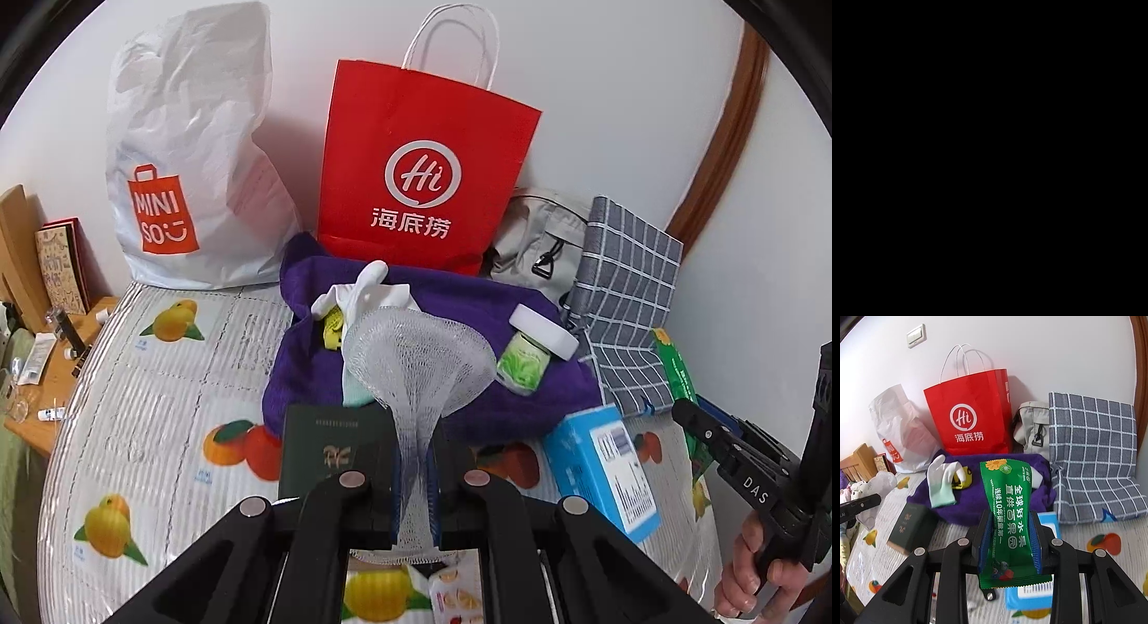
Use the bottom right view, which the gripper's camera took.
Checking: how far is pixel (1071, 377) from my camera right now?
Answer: 13.7 in.
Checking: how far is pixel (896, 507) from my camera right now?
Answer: 15.3 in.
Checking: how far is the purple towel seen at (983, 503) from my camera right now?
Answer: 13.2 in.
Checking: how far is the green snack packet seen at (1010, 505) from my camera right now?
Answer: 4.7 in.
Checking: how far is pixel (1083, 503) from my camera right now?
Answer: 10.1 in.
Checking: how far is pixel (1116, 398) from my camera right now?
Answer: 13.0 in.
